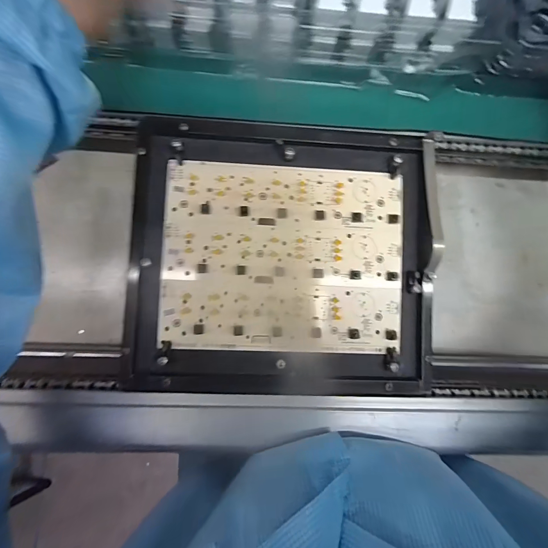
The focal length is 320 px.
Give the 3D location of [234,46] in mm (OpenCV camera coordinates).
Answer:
(-34, -199, 270)

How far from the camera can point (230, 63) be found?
0.278 m

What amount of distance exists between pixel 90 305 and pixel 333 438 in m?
0.305

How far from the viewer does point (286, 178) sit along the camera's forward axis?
0.293 metres

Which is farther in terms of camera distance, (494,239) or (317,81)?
(494,239)

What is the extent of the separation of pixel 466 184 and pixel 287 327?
1.041 ft

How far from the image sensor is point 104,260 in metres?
0.391

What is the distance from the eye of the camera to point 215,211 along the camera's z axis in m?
0.288

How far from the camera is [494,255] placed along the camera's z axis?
411 mm

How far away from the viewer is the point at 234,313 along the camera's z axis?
29.0 cm

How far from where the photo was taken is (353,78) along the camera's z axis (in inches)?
11.29

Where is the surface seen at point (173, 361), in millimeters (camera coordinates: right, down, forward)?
(-87, 75, 287)

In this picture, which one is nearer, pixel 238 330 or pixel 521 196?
pixel 238 330

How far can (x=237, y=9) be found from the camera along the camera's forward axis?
262 millimetres

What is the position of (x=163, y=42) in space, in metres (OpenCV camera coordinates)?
(-0.094, -0.198, 0.266)

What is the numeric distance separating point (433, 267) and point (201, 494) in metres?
0.263

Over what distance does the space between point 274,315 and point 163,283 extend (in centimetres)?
10.2

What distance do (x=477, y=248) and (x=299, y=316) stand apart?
0.910ft

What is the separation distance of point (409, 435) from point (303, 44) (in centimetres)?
35.2

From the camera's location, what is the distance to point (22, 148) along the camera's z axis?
5.94 inches

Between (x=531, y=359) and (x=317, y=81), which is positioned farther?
(x=531, y=359)
